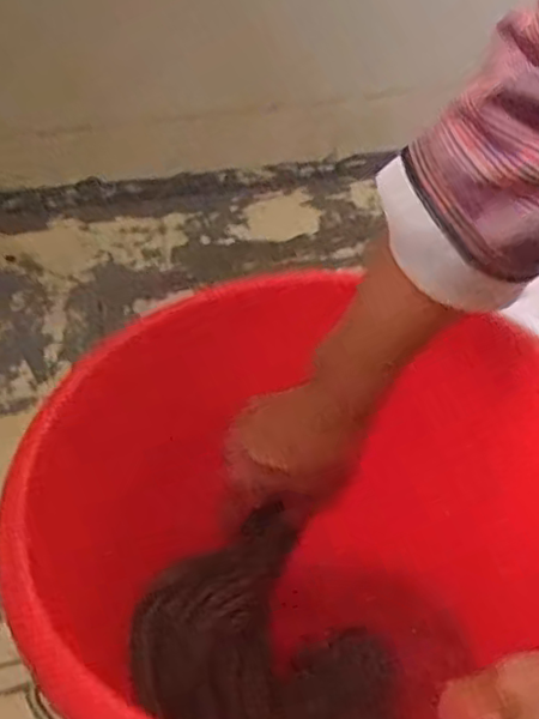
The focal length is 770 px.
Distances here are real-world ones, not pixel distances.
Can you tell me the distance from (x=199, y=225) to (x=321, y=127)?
192 millimetres

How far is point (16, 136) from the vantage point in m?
0.850

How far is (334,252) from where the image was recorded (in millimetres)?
903

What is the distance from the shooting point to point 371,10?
849 mm

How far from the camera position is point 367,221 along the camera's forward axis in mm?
935

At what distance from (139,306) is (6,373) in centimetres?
16.1

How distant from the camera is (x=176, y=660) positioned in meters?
0.481

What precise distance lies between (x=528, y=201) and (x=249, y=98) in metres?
0.582

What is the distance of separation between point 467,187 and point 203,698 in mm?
348

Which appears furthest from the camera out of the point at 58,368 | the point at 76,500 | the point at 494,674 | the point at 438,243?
the point at 58,368

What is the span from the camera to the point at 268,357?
496 millimetres

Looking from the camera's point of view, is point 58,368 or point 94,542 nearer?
point 94,542

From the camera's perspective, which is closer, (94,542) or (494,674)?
(494,674)

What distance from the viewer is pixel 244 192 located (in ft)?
3.142

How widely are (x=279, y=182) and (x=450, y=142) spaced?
2.037 feet

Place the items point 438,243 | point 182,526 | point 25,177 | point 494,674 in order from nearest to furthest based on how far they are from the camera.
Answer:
1. point 494,674
2. point 438,243
3. point 182,526
4. point 25,177

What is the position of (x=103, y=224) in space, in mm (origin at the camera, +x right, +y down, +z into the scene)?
(-198, -160, 948)

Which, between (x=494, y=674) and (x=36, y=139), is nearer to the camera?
(x=494, y=674)

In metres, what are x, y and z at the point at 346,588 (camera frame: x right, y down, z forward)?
(0.059, 0.176, 0.578)

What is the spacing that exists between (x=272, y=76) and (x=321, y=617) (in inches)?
22.48

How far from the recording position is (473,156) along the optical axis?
0.345 meters

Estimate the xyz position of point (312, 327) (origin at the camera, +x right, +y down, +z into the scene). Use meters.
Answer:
(0.027, -0.020, 0.494)

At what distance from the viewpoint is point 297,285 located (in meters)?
0.474
